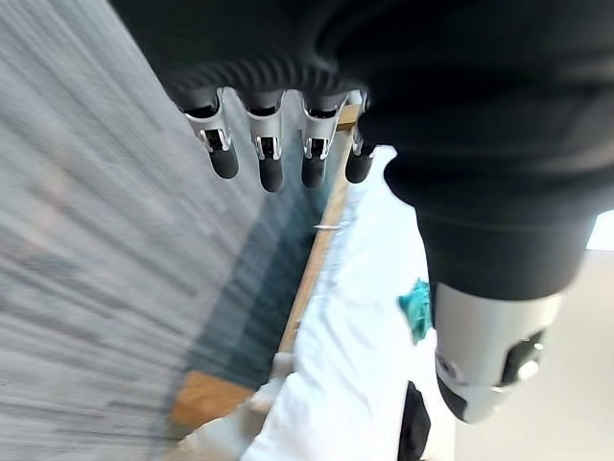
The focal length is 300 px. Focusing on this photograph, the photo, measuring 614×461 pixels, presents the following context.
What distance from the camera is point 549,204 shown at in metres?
0.061

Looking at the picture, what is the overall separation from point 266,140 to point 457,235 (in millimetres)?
108

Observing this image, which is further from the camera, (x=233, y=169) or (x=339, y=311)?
(x=339, y=311)

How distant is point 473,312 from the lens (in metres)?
0.089

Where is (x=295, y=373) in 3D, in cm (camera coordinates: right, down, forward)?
(-3.8, 25.0, 60.0)

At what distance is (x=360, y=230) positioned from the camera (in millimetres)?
747

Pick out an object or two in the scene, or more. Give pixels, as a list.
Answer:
- green garment [415, 310]

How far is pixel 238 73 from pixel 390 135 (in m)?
0.040

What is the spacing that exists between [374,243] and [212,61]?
649 mm

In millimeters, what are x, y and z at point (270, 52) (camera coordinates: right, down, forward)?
(-9, -42, 65)

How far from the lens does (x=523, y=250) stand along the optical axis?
0.227 feet

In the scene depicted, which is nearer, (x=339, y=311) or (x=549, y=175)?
(x=549, y=175)

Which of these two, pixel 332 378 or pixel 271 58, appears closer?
pixel 271 58

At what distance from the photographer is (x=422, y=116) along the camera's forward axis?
0.060m

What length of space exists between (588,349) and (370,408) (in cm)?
157.1

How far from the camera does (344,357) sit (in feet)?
1.893

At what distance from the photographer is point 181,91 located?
85mm

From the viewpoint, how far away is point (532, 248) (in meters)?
0.068
